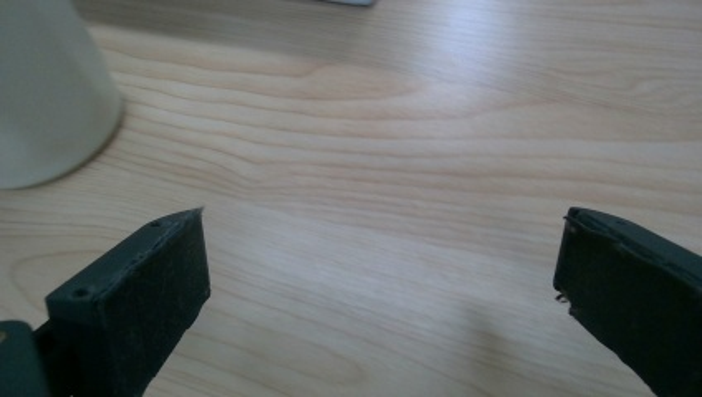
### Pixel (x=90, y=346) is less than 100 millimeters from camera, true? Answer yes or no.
Yes

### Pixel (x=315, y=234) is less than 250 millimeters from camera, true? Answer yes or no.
Yes

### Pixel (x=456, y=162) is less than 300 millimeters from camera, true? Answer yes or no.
Yes

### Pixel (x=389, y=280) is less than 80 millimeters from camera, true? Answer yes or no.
No

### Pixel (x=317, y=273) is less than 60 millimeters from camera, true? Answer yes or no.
No

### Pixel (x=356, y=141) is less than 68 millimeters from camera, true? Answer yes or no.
No

